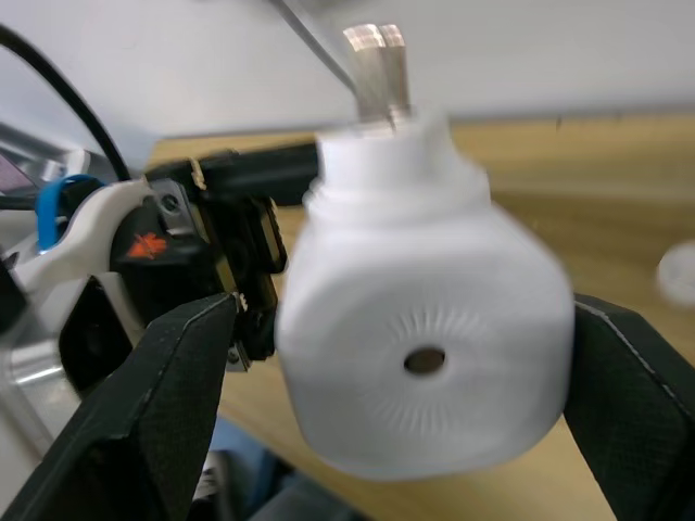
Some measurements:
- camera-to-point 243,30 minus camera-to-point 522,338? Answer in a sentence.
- The distance from the camera to point 243,30 minus the distance to point 522,338 comes out to 247 mm.
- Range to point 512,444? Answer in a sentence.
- In this image, the depth of point 512,444 is roughly 85 mm.
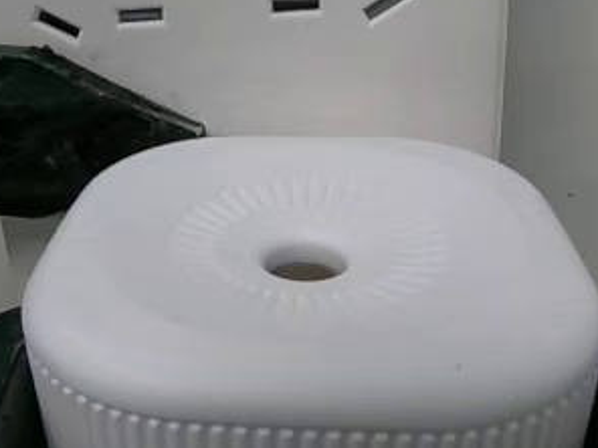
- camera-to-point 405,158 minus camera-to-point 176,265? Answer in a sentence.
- The distance from the camera to point 405,158 minus the distance to point 176,265 comes out to 26 mm.
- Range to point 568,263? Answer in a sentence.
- In this image, the depth of point 568,263 is roughly 81 mm.
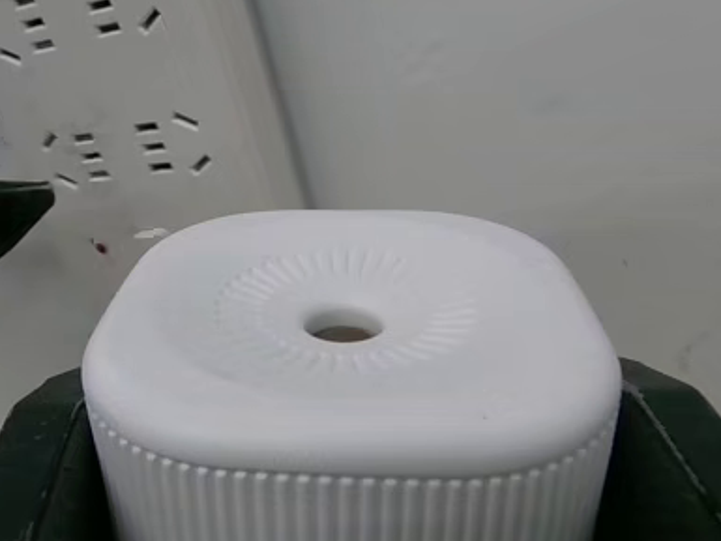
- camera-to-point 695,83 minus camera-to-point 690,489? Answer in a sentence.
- The distance from the camera to point 695,83 minus the distance to point 690,489 comes out to 135 mm.
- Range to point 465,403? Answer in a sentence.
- In this image, the depth of point 465,403 is roughly 68 mm.
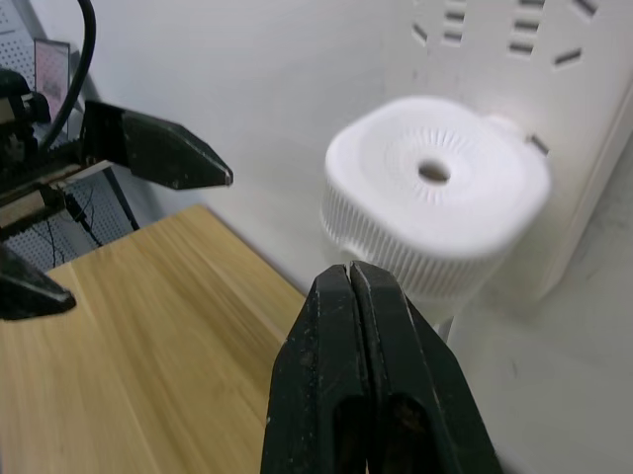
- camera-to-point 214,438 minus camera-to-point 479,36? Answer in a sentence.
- The distance from the camera to point 214,438 minus the distance to point 479,36 comes out to 169 mm.
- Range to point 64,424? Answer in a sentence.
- In this image, the depth of point 64,424 is roughly 337 mm.
